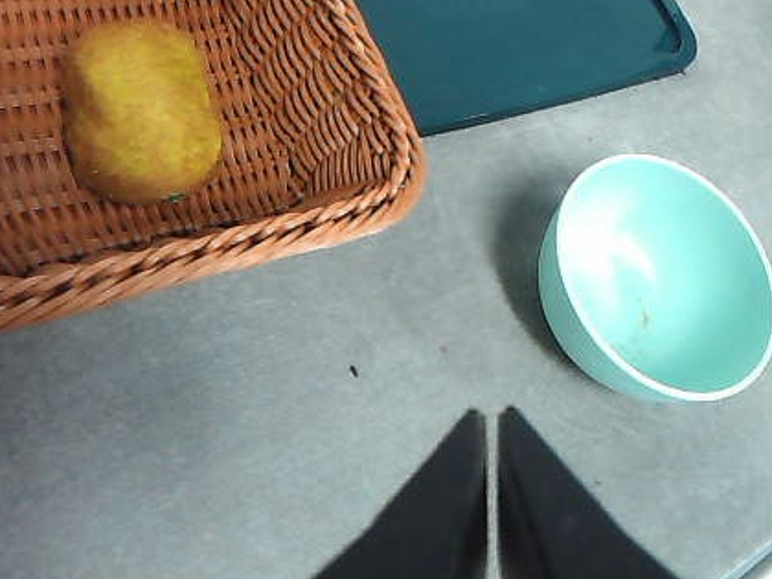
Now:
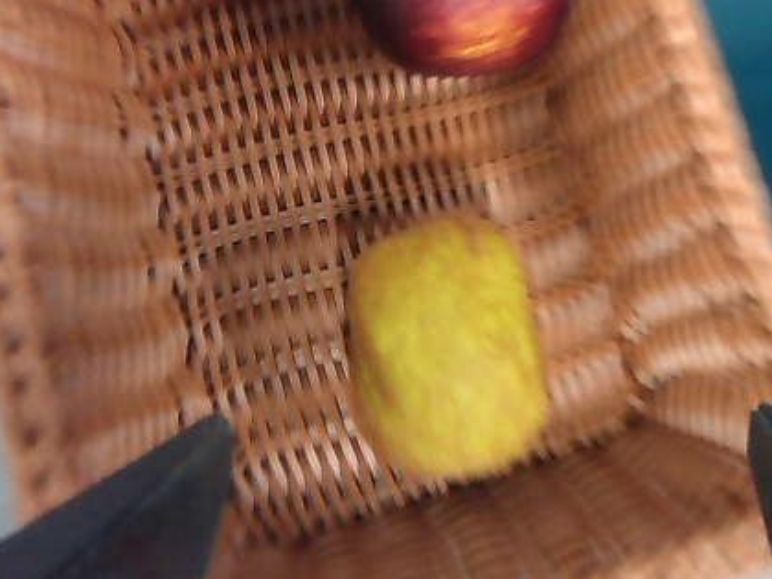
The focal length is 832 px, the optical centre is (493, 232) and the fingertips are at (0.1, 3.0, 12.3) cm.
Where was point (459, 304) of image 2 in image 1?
[153, 56]
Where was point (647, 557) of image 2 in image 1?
[300, 213]
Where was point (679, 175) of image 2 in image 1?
[314, 12]
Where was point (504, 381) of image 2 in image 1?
[190, 111]
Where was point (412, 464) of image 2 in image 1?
[119, 169]
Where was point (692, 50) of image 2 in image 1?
out of view
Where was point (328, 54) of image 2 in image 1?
out of view
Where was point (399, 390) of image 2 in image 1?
[109, 109]
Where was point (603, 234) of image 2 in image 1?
[267, 80]
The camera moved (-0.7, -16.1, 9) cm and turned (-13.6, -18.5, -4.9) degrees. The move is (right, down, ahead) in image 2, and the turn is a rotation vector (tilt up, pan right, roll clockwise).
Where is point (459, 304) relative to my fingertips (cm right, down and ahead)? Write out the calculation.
In image 1: (153, 56)
Lens distortion: small
Without the rotation = (153, 56) rotated by (13.6, 18.5, 4.9) degrees = (449, -163)
Shift in y = -163 − 304 = -467 px
Pixels from centre = -163 − 232 = -395 px
Depth = (focal length × move down − pixels from centre × move ahead) / shift = (832 × (-16.1) − (-395) × 9) / (-467) = (-13395.2 − (-3555)) / (-467) = -9840.2 / (-467) = 21.1 cm
Right of the camera = (x − centre x) × depth / focal length = (459 − 493) × 21.1 / 832 = -0.9 cm
Down from the camera = (y − centre y) × depth / focal length = (304 − 232) × 21.1 / 832 = 1.8 cm
Offset = (right, down, depth) − fingertips = (-0.9, 1.8, 21.1) − (0.1, 3.0, 12.3) = (-1.0, -1.2, 8.8) cm
Would closing now pinch that exact spot? no
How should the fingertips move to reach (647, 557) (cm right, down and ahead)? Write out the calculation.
In image 1: (300, 213)
Lens distortion: small
Without the rotation = (300, 213) rotated by (13.6, 18.5, 4.9) degrees = (582, 6)
Shift in y = 6 − 557 = -551 px
Pixels from centre = 6 − 232 = -226 px
Depth = (focal length × move down − pixels from centre × move ahead) / shift = (832 × (-16.1) − (-226) × 9) / (-551) = (-13395.2 − (-2034)) / (-551) = -11361.2 / (-551) = 20.6 cm
Right of the camera = (x − centre x) × depth / focal length = (647 − 493) × 20.6 / 832 = 3.8 cm
Down from the camera = (y − centre y) × depth / focal length = (557 − 232) × 20.6 / 832 = 8.0 cm
Offset = (right, down, depth) − fingertips = (3.8, 8.0, 20.6) − (0.1, 3.0, 12.3) = (3.7, 5.0, 8.3) cm
Would closing now pinch that exact spot? no
